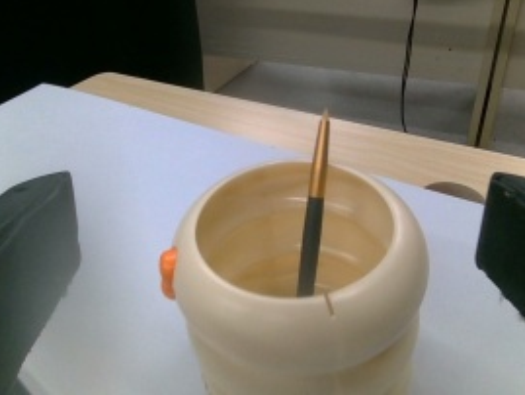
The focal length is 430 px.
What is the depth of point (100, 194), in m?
0.366
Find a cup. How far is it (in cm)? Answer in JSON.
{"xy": [324, 343], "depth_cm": 13.6}
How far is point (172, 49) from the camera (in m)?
1.365
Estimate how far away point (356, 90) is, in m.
1.841
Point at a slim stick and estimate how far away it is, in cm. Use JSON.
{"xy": [313, 223], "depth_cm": 18.5}
